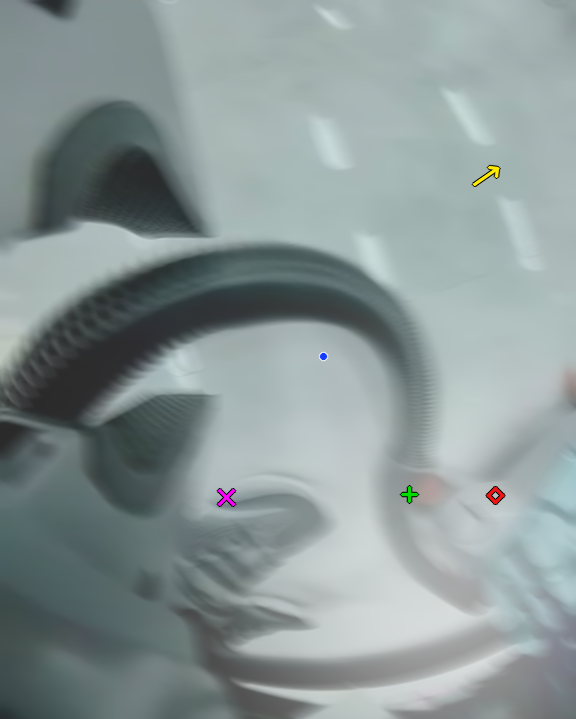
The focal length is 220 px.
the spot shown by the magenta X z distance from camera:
12.1 inches.
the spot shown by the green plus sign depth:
8.9 inches.
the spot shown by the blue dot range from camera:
9.8 inches.
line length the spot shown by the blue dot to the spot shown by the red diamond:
9.6 inches.
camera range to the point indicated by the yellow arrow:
6.3 inches.
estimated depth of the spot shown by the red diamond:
6.6 inches.
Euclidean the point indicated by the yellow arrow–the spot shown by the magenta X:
23.7 inches.
